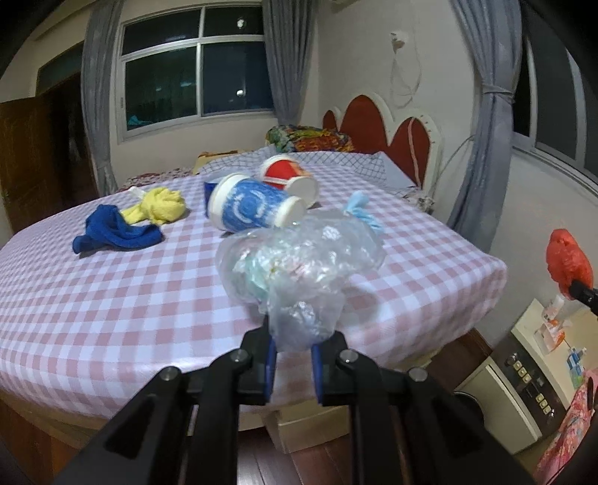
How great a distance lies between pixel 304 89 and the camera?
1960 millimetres

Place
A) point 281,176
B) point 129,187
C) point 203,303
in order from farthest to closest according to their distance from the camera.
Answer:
point 129,187 > point 281,176 > point 203,303

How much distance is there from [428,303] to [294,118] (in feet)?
7.816

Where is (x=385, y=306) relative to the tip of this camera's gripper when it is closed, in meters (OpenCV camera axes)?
(0.072, 0.007, 0.032)

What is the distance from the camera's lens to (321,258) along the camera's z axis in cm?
10.3

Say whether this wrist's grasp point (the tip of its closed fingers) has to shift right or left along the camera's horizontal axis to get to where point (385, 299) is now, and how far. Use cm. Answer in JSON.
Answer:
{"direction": "right", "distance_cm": 7.4}

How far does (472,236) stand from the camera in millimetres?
717

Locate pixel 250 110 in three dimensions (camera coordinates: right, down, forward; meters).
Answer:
(-0.431, -1.475, 2.001)

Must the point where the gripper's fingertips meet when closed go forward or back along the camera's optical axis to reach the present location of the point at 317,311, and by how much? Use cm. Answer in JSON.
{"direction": "back", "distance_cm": 3.6}

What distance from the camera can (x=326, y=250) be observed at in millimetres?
105

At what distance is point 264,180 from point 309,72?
238.1 cm

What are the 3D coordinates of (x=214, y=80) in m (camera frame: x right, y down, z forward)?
(-0.777, -1.726, 1.707)

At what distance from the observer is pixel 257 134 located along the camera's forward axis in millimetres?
2110

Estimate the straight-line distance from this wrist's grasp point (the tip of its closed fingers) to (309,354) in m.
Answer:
0.034

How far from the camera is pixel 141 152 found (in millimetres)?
1757

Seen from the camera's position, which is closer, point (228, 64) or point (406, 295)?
point (406, 295)

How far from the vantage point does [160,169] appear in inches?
75.65

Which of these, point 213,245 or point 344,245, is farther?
point 213,245

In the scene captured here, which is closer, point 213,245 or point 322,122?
point 213,245

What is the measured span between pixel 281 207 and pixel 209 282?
96 millimetres

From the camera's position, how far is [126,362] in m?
0.112

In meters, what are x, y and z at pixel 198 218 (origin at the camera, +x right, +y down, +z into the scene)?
(-0.133, -0.049, 0.301)

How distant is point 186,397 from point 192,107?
97.54 inches

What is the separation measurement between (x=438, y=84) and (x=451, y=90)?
0.099 meters

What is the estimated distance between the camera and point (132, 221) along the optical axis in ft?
0.959

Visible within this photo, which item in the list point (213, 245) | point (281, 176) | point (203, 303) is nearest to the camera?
point (203, 303)

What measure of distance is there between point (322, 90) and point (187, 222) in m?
2.333
